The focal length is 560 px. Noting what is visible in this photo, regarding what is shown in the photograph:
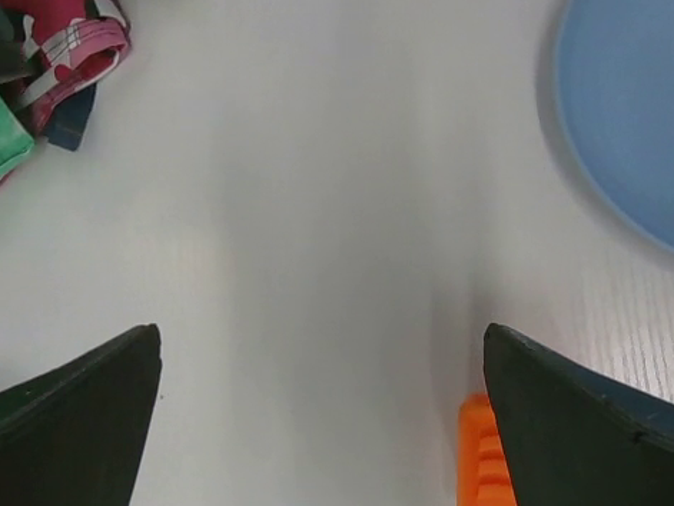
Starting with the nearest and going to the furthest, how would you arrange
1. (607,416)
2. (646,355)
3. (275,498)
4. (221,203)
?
(607,416) < (646,355) < (275,498) < (221,203)

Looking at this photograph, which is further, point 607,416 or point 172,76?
point 172,76

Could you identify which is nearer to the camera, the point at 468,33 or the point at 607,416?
the point at 607,416

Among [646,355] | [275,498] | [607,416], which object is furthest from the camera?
[275,498]

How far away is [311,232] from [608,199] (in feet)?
0.519

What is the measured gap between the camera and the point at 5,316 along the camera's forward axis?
1.313 feet

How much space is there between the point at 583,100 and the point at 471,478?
191 millimetres

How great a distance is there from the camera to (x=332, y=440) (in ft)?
1.017

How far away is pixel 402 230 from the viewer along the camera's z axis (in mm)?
315

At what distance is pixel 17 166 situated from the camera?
41.5cm

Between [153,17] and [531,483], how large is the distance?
388mm

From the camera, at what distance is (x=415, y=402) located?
0.299m

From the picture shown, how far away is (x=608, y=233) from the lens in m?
0.281

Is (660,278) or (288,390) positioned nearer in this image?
(660,278)

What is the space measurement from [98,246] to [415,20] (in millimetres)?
253

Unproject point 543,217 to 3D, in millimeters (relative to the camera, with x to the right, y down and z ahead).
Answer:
(106, -18, 292)

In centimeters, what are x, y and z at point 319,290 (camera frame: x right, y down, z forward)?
(-1.0, 2.2, 32.5)

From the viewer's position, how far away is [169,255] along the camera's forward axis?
0.362m

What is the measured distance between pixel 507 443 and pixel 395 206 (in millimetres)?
201

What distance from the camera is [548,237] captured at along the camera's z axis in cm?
29.0

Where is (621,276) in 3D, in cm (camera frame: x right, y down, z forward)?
(14.0, 1.2, 27.6)

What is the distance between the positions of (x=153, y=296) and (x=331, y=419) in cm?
14.2

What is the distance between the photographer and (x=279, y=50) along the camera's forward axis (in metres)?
0.356
